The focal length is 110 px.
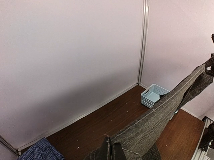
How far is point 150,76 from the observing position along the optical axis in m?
0.975

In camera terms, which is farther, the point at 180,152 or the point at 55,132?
the point at 55,132

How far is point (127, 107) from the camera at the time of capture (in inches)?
31.78

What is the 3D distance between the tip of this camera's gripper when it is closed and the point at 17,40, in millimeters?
507

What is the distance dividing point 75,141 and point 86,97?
0.297m

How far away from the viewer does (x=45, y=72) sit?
19.04 inches

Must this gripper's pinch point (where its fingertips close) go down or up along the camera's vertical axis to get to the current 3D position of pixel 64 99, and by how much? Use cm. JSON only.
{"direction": "down", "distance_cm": 3.9}

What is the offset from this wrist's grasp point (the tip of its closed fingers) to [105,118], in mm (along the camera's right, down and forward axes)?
(-28, 180, 637)

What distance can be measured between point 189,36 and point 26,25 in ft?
3.026

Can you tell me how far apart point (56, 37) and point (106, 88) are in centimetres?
50.0

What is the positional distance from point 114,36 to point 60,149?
2.488 ft

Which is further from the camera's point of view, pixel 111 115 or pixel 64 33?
pixel 111 115

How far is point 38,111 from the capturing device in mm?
526

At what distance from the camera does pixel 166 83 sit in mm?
867

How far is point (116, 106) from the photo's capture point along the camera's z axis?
82.4 centimetres

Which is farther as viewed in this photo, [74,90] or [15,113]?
[74,90]

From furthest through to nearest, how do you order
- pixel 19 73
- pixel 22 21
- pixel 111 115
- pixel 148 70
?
pixel 148 70, pixel 111 115, pixel 19 73, pixel 22 21

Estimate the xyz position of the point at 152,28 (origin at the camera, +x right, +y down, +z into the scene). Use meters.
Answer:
(0.340, -0.441, 0.777)

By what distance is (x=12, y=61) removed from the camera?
0.350 m

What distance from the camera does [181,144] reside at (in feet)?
1.694

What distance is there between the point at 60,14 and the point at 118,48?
449mm

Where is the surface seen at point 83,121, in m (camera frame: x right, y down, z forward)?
(-0.176, 0.254, 0.706)

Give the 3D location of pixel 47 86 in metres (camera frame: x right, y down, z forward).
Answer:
(-0.321, 0.017, 0.517)

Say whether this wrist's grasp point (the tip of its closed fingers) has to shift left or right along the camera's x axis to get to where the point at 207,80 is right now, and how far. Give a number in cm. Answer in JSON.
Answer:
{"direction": "right", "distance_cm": 31.6}

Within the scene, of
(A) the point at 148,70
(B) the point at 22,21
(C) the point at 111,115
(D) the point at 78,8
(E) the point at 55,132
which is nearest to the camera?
(B) the point at 22,21

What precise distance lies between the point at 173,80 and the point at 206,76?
569mm

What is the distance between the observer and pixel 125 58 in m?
0.836
